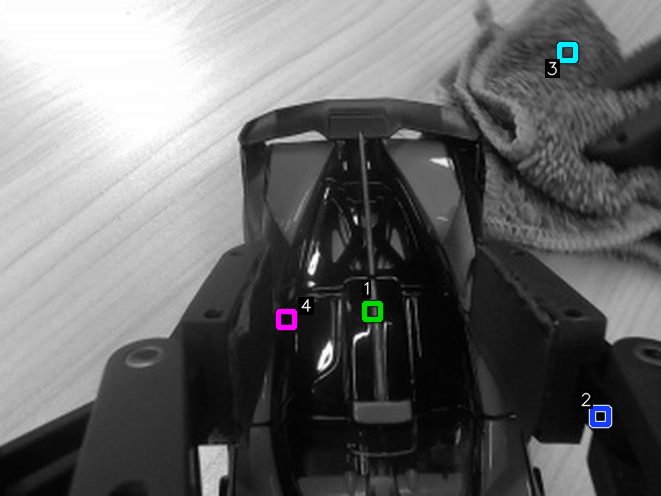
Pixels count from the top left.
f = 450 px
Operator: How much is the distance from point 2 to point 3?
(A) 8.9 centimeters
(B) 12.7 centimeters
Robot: B
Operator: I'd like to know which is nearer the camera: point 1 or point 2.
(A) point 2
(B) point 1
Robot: A
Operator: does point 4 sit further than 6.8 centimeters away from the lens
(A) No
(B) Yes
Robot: B
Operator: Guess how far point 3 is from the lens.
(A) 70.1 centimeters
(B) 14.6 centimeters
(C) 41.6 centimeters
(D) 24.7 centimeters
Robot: B
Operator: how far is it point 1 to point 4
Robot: 1.8 centimeters
